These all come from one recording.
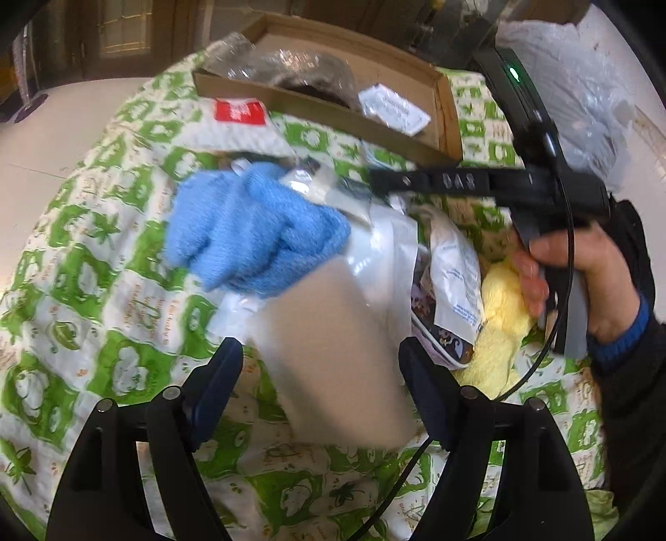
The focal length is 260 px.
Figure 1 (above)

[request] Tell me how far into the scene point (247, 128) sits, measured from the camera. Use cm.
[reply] 15.6
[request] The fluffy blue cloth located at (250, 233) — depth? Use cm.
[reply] 11.4
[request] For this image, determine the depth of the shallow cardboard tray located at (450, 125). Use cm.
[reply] 25.9
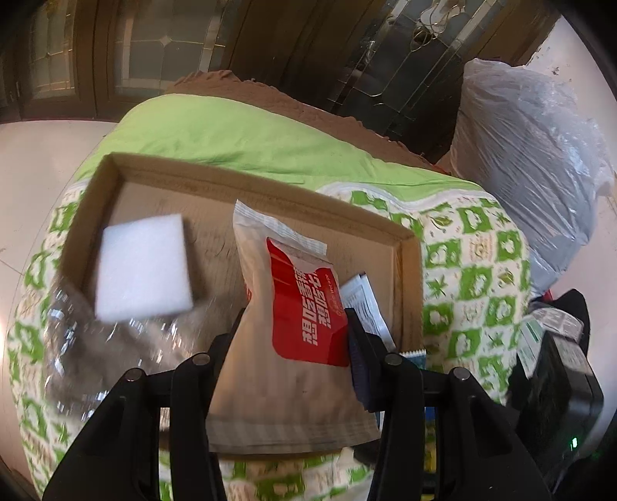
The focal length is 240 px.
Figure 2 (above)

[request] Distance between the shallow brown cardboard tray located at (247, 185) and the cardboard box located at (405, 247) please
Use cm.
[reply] 17.1
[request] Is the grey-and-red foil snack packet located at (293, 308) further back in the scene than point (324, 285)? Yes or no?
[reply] No
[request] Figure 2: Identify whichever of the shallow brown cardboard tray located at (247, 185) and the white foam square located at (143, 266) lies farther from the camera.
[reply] shallow brown cardboard tray
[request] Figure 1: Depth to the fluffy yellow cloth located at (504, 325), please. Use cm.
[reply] 16.4
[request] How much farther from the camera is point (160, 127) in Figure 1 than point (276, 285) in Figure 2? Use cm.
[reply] 6.6
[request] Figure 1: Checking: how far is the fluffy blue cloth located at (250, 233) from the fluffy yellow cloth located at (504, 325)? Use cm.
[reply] 19.4
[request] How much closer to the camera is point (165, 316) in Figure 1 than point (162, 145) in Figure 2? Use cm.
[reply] 8.9
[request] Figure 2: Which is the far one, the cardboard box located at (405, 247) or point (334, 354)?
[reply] cardboard box located at (405, 247)
